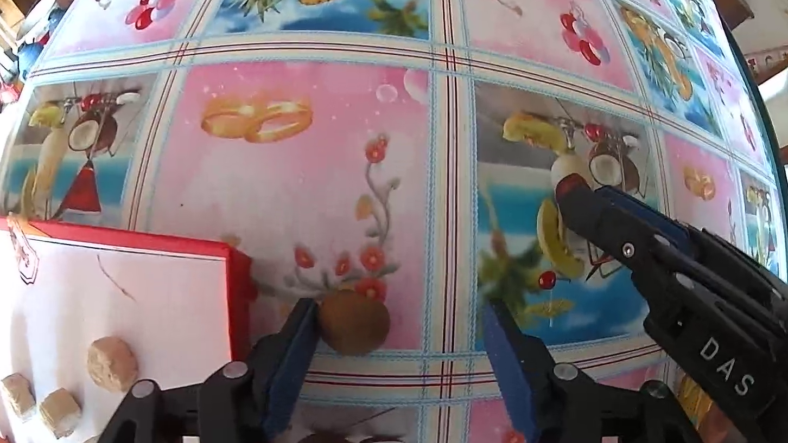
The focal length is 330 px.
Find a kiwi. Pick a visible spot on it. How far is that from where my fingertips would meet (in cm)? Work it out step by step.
Where the fingertips would meet: pixel (398, 309), depth ~ 13.1 cm
Kiwi: pixel (354, 322), depth ~ 10.7 cm
Forward = object depth - fingertip depth = 10.7 - 13.1 = -2.4 cm
Right of the fingertips ~ -1.5 cm
Down from the fingertips ~ -0.1 cm
Straight-line distance = sqrt(forward**2 + right**2 + down**2) = sqrt((-2.4)**2 + (-1.5)**2 + (-0.1)**2) = 2.8 cm
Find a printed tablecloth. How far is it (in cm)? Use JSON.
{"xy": [304, 169], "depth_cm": 12.7}
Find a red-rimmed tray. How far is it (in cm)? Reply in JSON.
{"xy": [236, 294], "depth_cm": 9.8}
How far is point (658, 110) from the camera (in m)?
0.167
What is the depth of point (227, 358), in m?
0.104
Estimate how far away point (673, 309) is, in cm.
7.3
